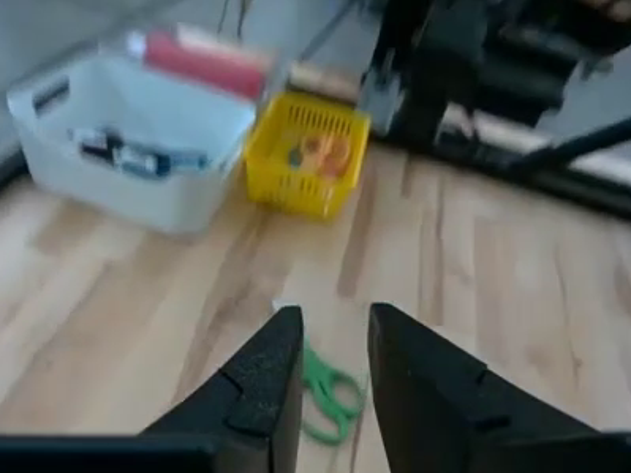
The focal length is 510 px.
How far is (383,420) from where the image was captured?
94 millimetres

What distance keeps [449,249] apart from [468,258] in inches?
0.84

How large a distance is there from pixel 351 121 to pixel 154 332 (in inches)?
13.30

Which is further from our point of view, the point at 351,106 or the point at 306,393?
the point at 351,106

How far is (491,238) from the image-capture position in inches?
22.64

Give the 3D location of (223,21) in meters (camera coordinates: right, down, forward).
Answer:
(-0.535, -1.247, 2.938)

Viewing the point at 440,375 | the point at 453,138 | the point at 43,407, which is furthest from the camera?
the point at 453,138

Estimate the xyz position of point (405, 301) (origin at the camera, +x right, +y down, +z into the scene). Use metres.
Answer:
(0.081, 0.059, 0.471)

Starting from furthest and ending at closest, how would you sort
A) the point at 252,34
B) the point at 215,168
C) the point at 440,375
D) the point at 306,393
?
the point at 252,34 → the point at 215,168 → the point at 306,393 → the point at 440,375

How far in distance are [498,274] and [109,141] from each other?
422 mm

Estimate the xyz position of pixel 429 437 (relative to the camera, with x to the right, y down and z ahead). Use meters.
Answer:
(0.016, 0.028, 0.072)

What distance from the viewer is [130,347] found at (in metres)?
0.372

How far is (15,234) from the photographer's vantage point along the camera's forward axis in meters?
0.424

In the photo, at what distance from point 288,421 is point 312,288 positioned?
1.256ft

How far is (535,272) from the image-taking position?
0.547m

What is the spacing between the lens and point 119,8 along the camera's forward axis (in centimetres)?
285.7

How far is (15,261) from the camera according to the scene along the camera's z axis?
404 mm

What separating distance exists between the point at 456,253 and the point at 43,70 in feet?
7.482

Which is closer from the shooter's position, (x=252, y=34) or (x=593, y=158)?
(x=593, y=158)

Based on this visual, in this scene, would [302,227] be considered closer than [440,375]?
No

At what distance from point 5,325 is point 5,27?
2677 millimetres

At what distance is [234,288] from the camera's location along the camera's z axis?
1.433 feet

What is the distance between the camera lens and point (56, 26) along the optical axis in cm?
255.2
